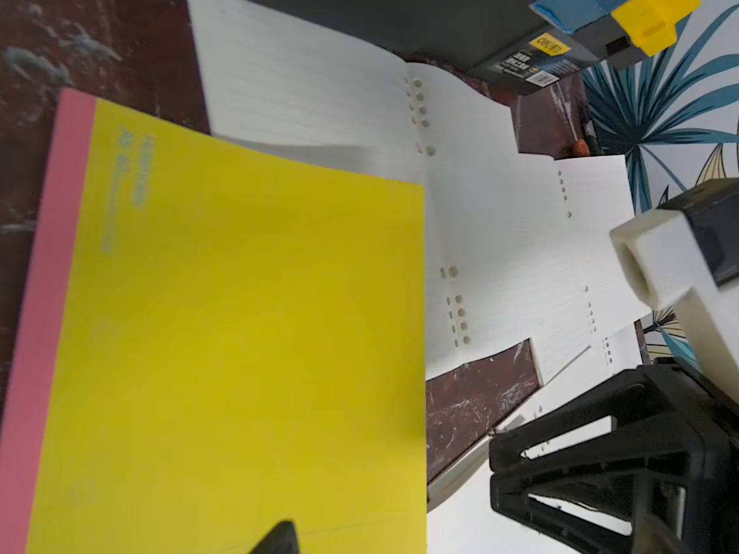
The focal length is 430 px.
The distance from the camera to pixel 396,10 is 26.7 cm.
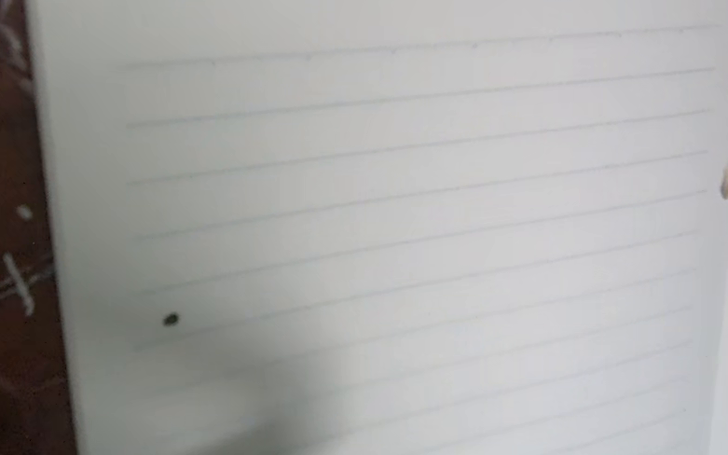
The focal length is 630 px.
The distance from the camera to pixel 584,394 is 15.1 cm.
